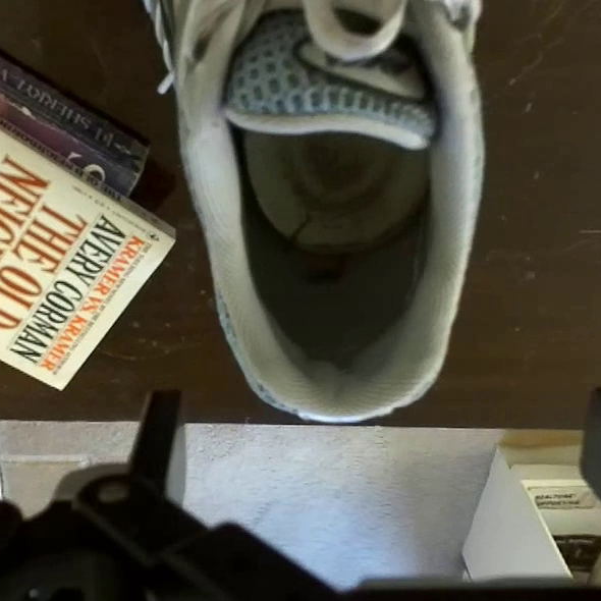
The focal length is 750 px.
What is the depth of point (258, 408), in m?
0.483
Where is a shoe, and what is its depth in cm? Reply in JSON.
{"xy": [314, 39], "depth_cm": 15.0}
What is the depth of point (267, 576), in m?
0.089
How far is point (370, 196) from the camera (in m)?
0.225
